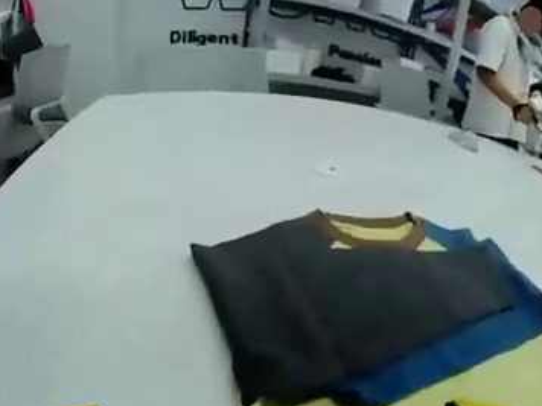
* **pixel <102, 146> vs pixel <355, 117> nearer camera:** pixel <102, 146>
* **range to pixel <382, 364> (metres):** 0.128
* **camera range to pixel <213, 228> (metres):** 0.198
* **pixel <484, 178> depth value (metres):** 0.306
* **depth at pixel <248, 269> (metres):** 0.166
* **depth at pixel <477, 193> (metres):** 0.275
